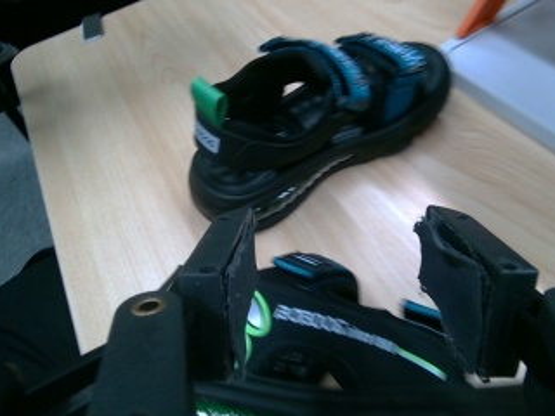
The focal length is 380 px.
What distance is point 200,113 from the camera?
188mm

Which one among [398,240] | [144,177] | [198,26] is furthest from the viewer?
[198,26]

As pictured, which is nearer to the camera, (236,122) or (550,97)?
(236,122)

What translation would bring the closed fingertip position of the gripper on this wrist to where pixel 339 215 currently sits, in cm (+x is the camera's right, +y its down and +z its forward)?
(2.1, -0.2, 12.5)

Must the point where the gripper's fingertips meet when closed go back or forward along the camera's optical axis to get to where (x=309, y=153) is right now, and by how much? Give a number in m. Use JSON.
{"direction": "forward", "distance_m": 0.108}

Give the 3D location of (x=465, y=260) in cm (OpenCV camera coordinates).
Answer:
(4.0, 1.1, 7.8)

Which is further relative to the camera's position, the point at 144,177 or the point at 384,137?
the point at 144,177

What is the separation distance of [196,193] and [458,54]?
0.746ft

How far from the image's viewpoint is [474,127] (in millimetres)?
254

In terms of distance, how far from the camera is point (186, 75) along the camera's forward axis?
13.70 inches

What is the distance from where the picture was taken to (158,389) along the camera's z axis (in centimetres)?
4.9

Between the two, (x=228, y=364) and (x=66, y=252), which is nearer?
(x=228, y=364)

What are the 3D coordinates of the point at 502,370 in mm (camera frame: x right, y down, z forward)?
(46, 33, 72)

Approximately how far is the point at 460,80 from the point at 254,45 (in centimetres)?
18.8

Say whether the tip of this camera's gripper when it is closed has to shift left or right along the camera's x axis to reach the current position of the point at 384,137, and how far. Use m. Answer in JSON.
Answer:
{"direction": "right", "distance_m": 0.051}

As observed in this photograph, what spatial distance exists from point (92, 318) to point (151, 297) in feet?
0.622

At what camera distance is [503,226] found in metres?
0.210

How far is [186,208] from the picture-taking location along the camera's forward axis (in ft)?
0.862

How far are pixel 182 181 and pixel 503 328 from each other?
240 mm

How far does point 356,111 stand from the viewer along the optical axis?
0.659ft

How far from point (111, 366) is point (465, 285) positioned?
0.223 ft

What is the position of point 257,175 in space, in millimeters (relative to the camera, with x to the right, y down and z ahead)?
(-11, -19, 226)

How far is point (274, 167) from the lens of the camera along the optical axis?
21.2 cm

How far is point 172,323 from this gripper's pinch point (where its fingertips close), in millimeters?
62

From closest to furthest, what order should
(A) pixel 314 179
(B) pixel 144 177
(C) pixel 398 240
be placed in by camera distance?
(C) pixel 398 240 → (A) pixel 314 179 → (B) pixel 144 177

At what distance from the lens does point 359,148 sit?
9.36 inches
